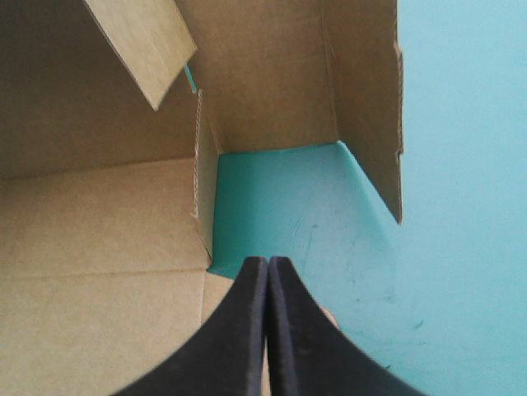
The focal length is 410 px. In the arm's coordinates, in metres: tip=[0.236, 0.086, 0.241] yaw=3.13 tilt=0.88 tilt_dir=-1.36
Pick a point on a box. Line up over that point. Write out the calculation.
Box: pixel (109, 181)
Going straight down, the gripper lands at: (326, 345)
Gap right in the picture ≈ -0.176 m
Gap up in the picture ≈ 0.130 m
Picture right, in the arm's axes = (cos(yaw), sin(yaw)) = (cos(3.13), sin(3.13)) = (-1.000, 0.012)
Picture up, in the arm's axes = (-sin(yaw), cos(yaw)) = (-0.012, -1.000)
Move = gap right · picture right + gap up · picture up = -0.176 · (-1.000, 0.012) + 0.130 · (-0.012, -1.000) = (0.174, -0.132) m
Target = tip + move = (0.236, 0.086) + (0.174, -0.132) = (0.410, -0.046) m
Distance to move = √(0.174² + (-0.132)²) = 0.218 m
Already lined up (within 0.02 m)? 0.218 ≥ 0.02, so no
